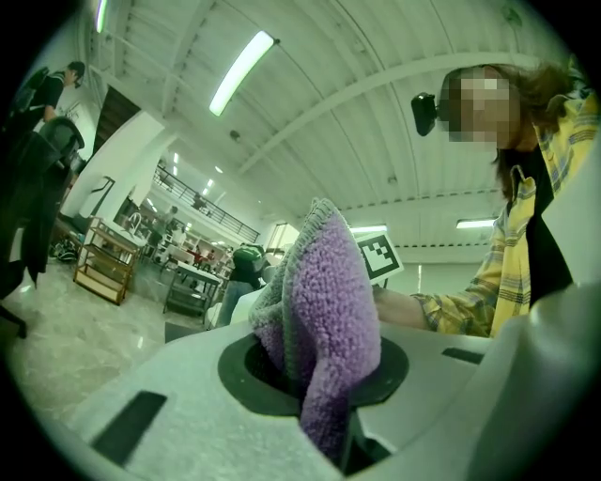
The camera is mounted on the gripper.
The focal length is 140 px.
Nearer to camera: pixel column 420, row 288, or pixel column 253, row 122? Looks like pixel column 253, row 122.
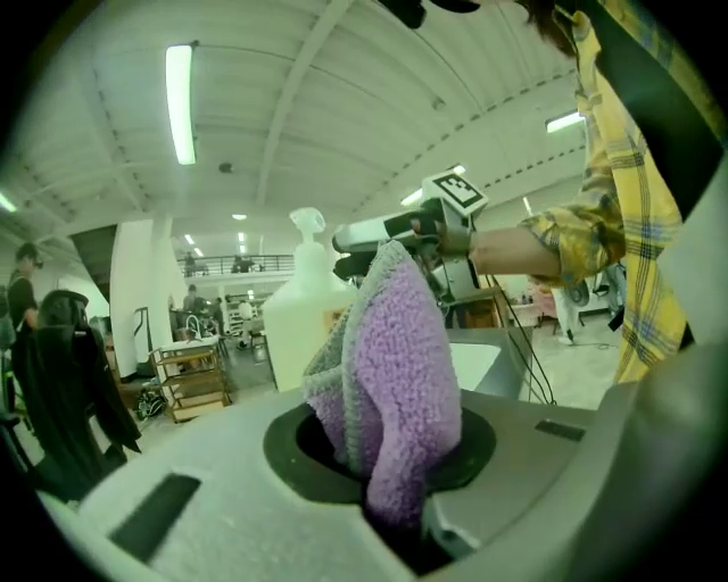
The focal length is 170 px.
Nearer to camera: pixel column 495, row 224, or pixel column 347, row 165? Looks like pixel column 347, row 165.
